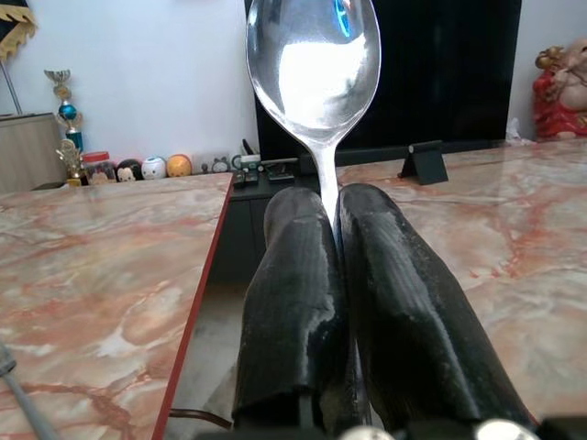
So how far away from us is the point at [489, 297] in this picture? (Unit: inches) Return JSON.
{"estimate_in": 14.3}
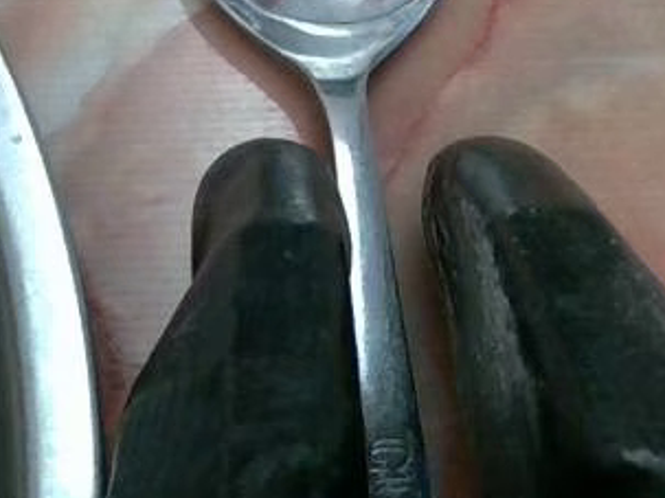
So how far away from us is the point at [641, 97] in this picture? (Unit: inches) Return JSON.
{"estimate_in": 4.6}
